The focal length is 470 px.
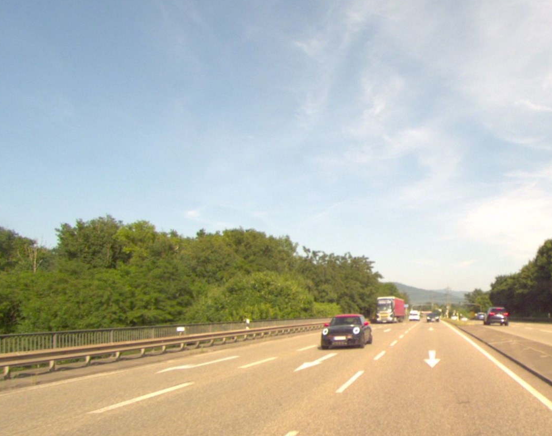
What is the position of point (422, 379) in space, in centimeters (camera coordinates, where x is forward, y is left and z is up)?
(1003, -327, -361)

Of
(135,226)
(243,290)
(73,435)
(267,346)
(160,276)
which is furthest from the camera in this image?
(135,226)

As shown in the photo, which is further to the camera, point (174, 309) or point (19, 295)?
point (19, 295)

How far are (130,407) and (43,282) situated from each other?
2306 inches

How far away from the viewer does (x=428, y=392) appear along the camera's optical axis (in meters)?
8.35

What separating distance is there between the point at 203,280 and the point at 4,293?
2154 cm

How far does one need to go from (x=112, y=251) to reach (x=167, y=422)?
79.3 metres

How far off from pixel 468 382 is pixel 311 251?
61993mm

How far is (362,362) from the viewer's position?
14.2m

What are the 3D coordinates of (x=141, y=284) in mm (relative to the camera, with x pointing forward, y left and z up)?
(60495, 14101, -7974)

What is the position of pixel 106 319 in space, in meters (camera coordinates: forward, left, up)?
(53.17, 15.71, -10.41)

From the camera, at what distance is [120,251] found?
87.7 meters

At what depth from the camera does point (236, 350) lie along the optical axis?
22377 millimetres

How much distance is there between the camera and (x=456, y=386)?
28.6 ft

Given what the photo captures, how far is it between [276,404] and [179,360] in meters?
10.6

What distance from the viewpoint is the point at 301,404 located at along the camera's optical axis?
839 centimetres

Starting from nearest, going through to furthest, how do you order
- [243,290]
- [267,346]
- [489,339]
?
[489,339] → [267,346] → [243,290]

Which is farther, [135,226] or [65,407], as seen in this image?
[135,226]

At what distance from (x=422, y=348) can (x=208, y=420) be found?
12.4 meters

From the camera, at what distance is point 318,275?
6827 centimetres

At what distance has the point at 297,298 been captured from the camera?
166 ft

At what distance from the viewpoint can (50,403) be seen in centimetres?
1091

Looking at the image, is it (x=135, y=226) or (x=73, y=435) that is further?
(x=135, y=226)
